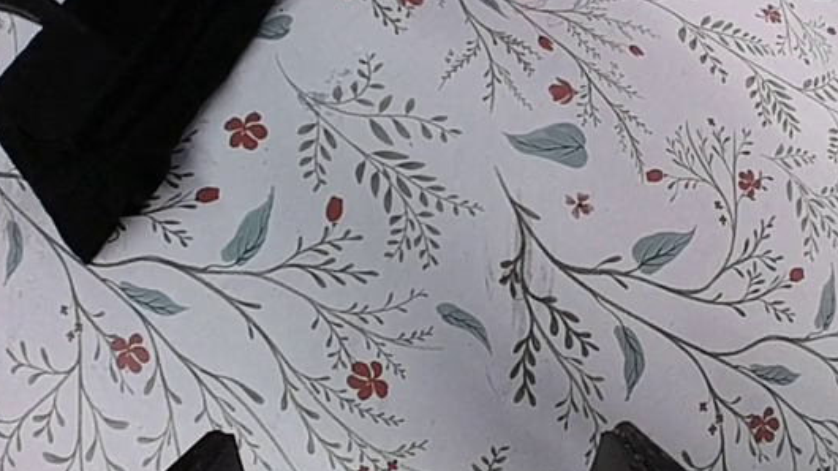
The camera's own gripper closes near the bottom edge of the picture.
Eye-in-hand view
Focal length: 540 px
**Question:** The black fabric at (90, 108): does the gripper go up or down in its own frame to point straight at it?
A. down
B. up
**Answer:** B. up

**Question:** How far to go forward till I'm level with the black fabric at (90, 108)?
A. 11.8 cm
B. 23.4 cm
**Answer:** A. 11.8 cm

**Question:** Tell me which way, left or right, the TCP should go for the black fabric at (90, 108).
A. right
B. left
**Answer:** B. left

